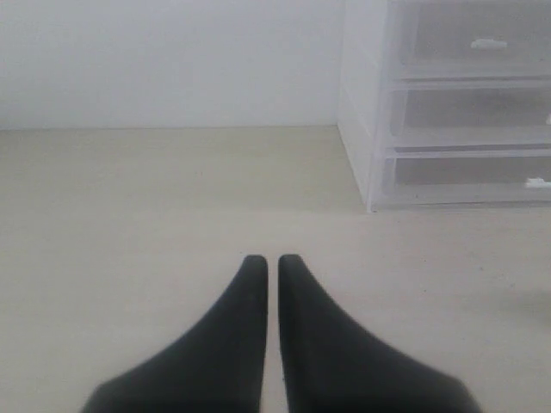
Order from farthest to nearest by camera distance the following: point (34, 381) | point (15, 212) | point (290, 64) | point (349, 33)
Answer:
1. point (290, 64)
2. point (349, 33)
3. point (15, 212)
4. point (34, 381)

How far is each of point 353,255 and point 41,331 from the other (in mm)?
277

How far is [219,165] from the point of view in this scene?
580 mm

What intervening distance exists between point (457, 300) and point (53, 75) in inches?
24.72

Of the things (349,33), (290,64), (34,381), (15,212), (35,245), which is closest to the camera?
(34,381)

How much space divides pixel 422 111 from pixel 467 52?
6.5cm

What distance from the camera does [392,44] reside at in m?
0.394

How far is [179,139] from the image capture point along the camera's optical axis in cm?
65.4

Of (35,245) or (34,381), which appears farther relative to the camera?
(35,245)

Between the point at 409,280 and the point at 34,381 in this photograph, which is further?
the point at 409,280

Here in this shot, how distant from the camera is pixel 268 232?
44.8 centimetres

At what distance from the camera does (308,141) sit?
642 mm

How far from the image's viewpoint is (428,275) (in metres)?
0.389

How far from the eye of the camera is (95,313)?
0.358 metres

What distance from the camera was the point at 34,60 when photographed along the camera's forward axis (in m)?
0.639

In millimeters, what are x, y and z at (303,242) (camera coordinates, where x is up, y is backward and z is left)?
(-56, -433, -30)

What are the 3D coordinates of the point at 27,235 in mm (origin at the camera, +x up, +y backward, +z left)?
(-51, -453, 260)

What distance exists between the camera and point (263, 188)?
527mm

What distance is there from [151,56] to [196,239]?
33.2 centimetres

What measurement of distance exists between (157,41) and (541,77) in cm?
48.8

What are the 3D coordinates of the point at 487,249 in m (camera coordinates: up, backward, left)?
(-0.061, -0.420, -0.210)

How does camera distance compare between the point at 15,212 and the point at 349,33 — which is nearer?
the point at 15,212

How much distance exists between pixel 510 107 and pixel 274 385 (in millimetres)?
346
